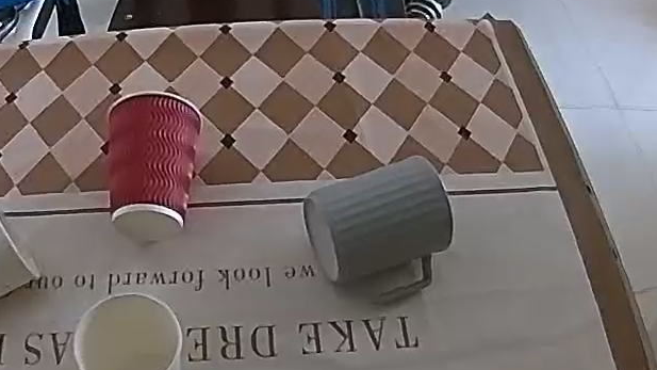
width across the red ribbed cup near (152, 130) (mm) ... 77
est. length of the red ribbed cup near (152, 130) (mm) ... 130
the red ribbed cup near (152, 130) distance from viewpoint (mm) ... 557
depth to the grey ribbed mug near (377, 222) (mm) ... 509
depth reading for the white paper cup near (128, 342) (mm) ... 456
